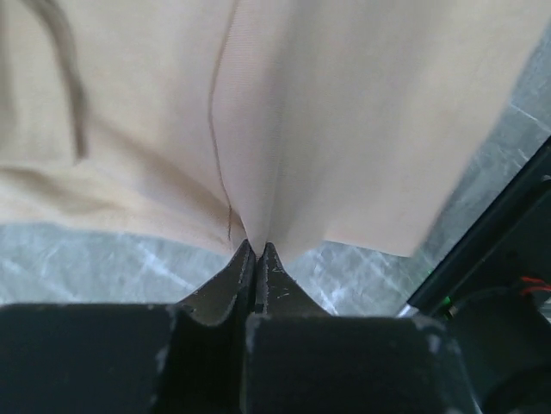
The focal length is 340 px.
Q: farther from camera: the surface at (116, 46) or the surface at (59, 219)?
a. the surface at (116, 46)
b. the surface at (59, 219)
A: b
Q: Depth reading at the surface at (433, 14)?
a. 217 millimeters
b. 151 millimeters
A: b
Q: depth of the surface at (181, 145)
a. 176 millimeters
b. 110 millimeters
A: a
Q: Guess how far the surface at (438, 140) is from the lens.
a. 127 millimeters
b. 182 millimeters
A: b
